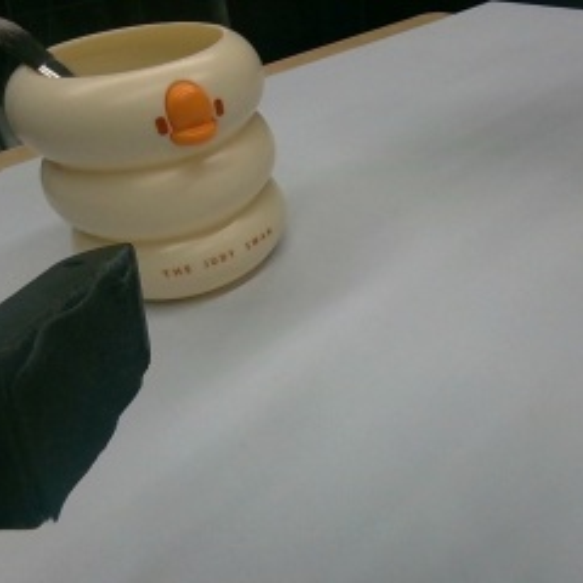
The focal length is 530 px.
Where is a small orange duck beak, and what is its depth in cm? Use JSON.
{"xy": [193, 112], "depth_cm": 18.9}
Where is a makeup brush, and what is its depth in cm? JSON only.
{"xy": [6, 32], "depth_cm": 19.9}
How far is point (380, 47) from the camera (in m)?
0.565
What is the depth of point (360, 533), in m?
0.151
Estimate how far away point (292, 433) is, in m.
0.180
